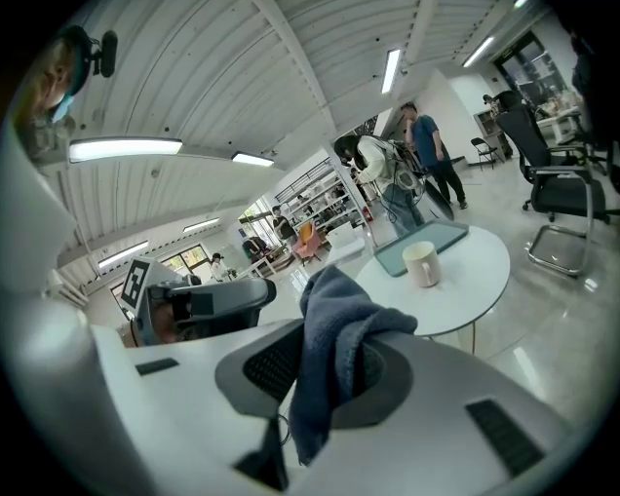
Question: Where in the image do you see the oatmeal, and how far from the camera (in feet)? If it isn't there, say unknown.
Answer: unknown

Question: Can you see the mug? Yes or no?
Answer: yes

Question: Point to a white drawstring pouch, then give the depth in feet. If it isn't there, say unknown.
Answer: unknown

